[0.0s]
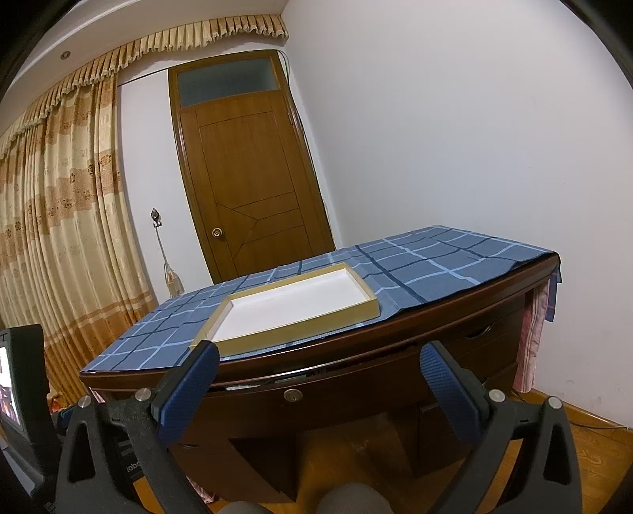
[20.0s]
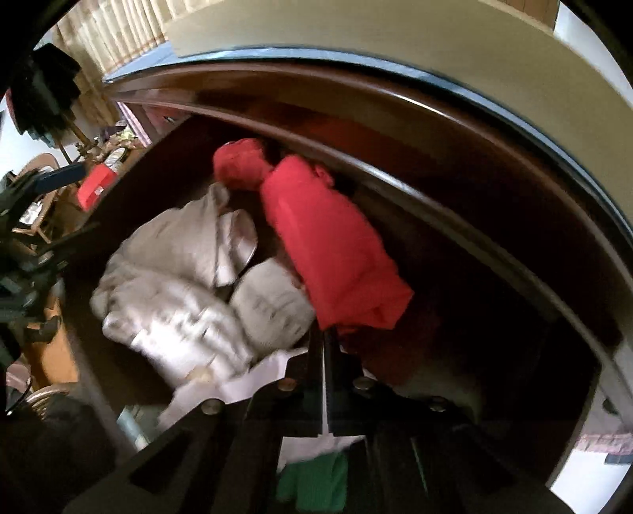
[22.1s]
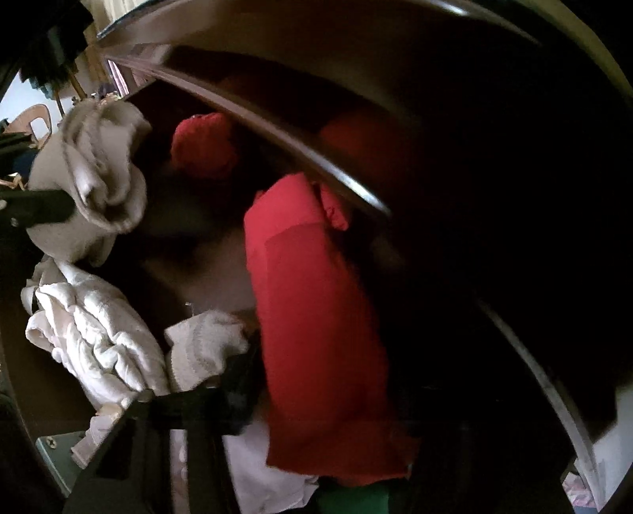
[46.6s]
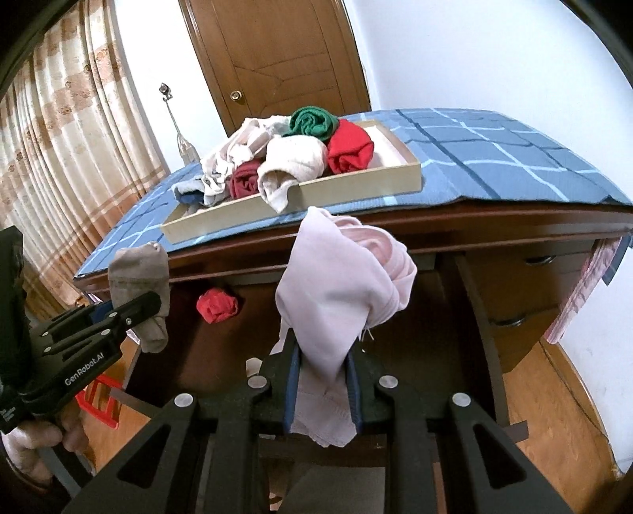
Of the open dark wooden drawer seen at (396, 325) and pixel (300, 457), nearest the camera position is pixel (300, 457).
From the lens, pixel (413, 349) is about 260 mm away.
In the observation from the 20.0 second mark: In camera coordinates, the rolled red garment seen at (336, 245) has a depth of 134 mm.
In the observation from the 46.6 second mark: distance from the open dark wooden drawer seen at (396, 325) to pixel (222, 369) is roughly 240 mm
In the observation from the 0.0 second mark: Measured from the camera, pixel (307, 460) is 754 mm away.
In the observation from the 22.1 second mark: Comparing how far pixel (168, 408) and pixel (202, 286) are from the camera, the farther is pixel (202, 286).
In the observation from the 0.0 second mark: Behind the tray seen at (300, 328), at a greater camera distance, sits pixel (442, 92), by 241 mm.
